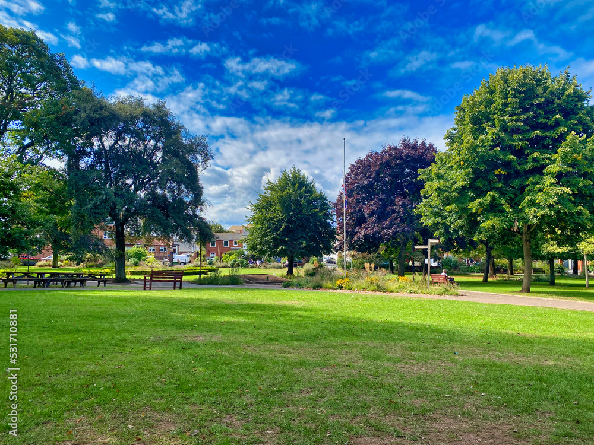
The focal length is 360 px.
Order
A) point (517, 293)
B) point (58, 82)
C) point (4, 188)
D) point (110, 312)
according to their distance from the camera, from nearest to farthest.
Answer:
point (110, 312) < point (4, 188) < point (517, 293) < point (58, 82)

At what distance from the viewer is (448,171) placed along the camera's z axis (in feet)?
75.4

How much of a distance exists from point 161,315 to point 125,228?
20.0 metres

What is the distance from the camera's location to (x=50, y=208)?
25.9 meters

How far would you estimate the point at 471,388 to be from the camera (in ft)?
15.7

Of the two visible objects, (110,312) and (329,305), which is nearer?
(110,312)

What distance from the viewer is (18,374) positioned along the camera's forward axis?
4.77 metres

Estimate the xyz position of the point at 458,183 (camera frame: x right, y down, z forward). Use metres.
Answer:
(9.33, -2.24, 20.73)

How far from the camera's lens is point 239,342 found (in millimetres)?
6961

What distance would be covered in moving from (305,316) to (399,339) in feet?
11.1

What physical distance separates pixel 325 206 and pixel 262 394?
29.4 meters

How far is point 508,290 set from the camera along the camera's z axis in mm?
22734

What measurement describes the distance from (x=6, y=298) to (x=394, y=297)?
51.7ft

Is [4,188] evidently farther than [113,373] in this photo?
Yes

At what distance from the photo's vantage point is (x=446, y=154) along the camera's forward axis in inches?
942

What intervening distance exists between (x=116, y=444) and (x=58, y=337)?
4651 millimetres

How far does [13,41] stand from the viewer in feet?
74.7

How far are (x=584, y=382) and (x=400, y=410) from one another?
3.02m

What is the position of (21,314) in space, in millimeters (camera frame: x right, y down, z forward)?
(-7191, 2397, 9391)

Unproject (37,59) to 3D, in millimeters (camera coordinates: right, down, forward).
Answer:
(-17110, -10735, 23672)

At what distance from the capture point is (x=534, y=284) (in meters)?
29.1

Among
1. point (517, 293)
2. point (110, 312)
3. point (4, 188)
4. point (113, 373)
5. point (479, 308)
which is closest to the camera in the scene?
point (113, 373)
